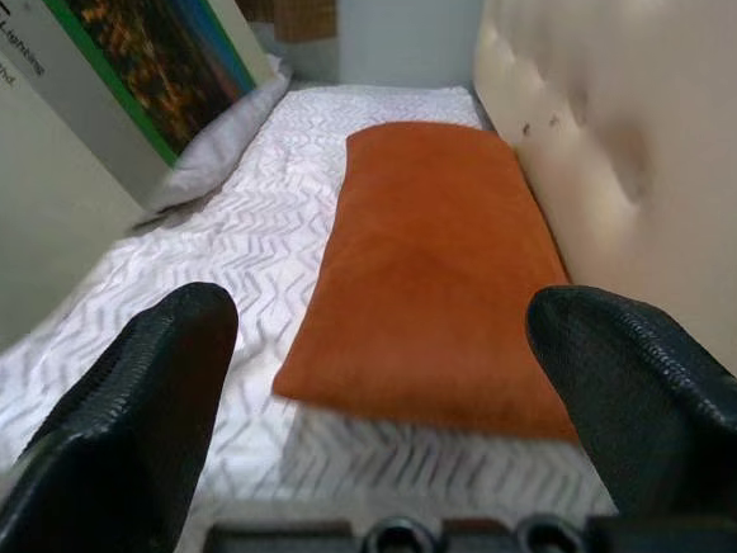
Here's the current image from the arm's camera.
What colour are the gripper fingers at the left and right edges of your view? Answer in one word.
Black
Work out how much farther the pillow @ (x=426, y=266) lies from the camera than point (x=653, y=345) does. (Unit: metres) Digits only.
0.348
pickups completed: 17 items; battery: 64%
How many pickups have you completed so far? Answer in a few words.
17 items
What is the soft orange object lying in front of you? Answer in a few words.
A pillow or cushion
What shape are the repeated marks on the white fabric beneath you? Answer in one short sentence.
They are zigzag or chevron shaped.
